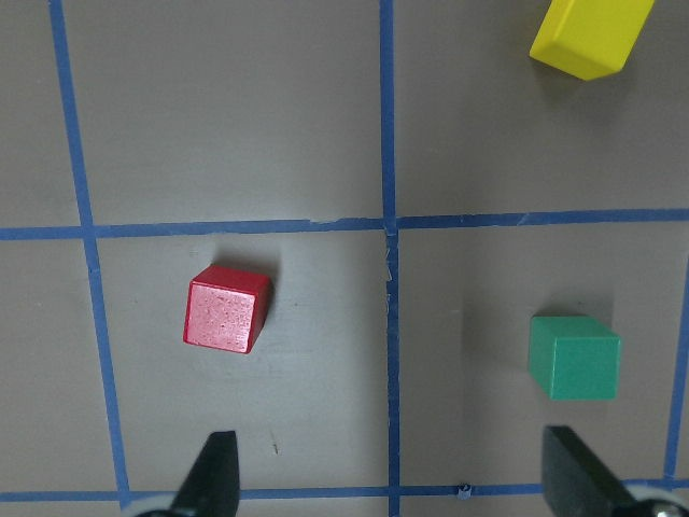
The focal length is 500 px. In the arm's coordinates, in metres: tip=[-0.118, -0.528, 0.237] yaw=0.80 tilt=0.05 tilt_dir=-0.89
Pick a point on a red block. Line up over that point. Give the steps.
Red block: pixel (228, 298)
Where the gripper would land: (366, 281)
Gap right in the image: about -0.098 m
Gap up in the image: about 0.001 m
Image right, in the arm's axes = (cos(yaw), sin(yaw)) = (cos(0.80), sin(0.80)) = (0.697, 0.717)
Image up, in the arm's axes = (-sin(yaw), cos(yaw)) = (-0.717, 0.697)
Move = gap right * image right + gap up * image up = -0.098 * (0.697, 0.717) + 0.001 * (-0.717, 0.697) = (-0.069, -0.070) m
Goal = tip + move = (-0.118, -0.528) + (-0.069, -0.070) = (-0.187, -0.598) m
Length of the move = sqrt((-0.069)^2 + (-0.070)^2) = 0.098 m
Lined up before moving (within 0.02 m)? 0.098 >= 0.02, so no
